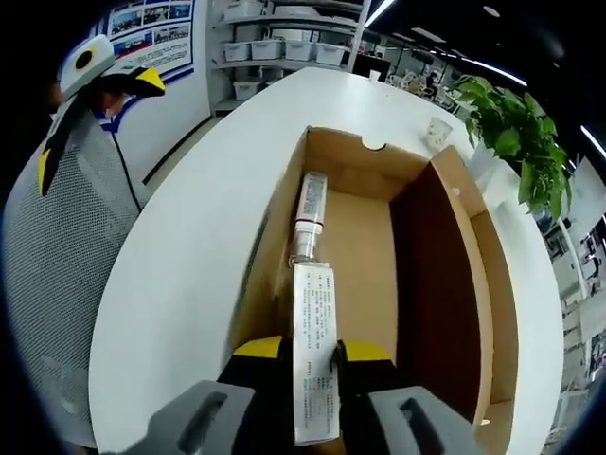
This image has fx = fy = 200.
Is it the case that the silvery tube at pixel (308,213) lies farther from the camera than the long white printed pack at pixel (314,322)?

Yes.

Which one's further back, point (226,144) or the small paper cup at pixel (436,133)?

small paper cup at pixel (436,133)

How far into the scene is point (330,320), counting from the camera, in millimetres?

112

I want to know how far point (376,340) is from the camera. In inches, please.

6.6

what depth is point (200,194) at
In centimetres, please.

23.1

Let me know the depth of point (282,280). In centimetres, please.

18.4

